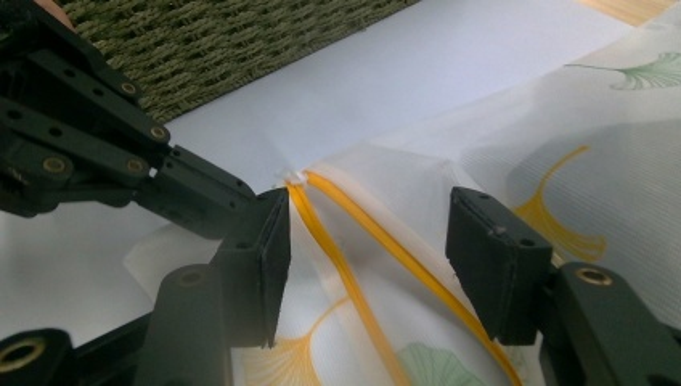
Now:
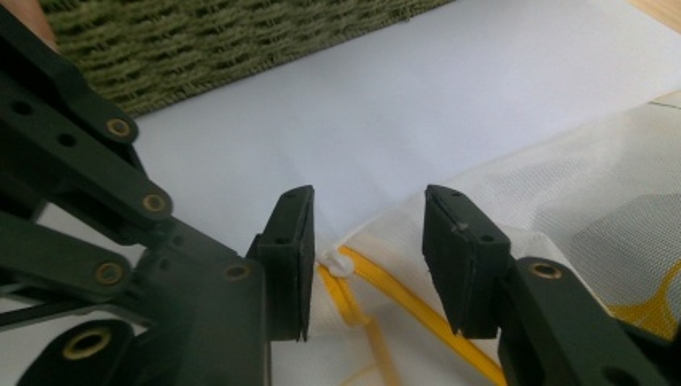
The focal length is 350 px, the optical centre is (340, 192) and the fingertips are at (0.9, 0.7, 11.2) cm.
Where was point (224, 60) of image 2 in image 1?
[210, 78]
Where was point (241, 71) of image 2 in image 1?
[226, 86]
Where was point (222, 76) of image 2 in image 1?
[210, 92]
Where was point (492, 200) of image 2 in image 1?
[428, 147]
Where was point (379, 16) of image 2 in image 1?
[338, 28]
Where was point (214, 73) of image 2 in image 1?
[203, 89]
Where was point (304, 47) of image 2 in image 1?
[277, 61]
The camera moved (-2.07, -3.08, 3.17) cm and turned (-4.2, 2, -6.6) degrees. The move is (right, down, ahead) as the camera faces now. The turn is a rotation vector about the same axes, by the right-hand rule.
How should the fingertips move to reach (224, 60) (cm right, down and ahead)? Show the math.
Same point in image 1: (210, 78)
Lens distortion: small
Without the rotation = (210, 78) rotated by (4.2, -2, 6.6) degrees = (208, 31)
Shift in y = 31 − 60 = -29 px
Pixels from centre = 31 − 192 = -161 px
Depth = (focal length × move down − pixels from centre × move ahead) / shift = (350 × (-3.08) − (-161) × 3.17) / (-29) = (-1078 − (-510.37)) / (-29) = -567.63 / (-29) = 19.6 cm
Right of the camera = (x − centre x) × depth / focal length = (224 − 340) × 19.6 / 350 = -6.5 cm
Down from the camera = (y − centre y) × depth / focal length = (60 − 192) × 19.6 / 350 = -7.4 cm
Offset = (right, down, depth) − fingertips = (-6.5, -7.4, 19.6) − (0.9, 0.7, 11.2) = (-7.4, -8.1, 8.4) cm
Is that point where the fingertips would close? no
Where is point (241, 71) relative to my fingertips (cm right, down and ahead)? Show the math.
Same point in image 1: (226, 86)
Lens distortion: small
Without the rotation = (226, 86) rotated by (4.2, -2, 6.6) degrees = (224, 42)
Shift in y = 42 − 71 = -29 px
Pixels from centre = 42 − 192 = -150 px
Depth = (focal length × move down − pixels from centre × move ahead) / shift = (350 × (-3.08) − (-150) × 3.17) / (-29) = (-1078 − (-475.5)) / (-29) = -602.5 / (-29) = 20.8 cm
Right of the camera = (x − centre x) × depth / focal length = (241 − 340) × 20.8 / 350 = -5.9 cm
Down from the camera = (y − centre y) × depth / focal length = (71 − 192) × 20.8 / 350 = -7.2 cm
Offset = (right, down, depth) − fingertips = (-5.9, -7.2, 20.8) − (0.9, 0.7, 11.2) = (-6.8, -7.9, 9.6) cm
Is that point where the fingertips would close? no
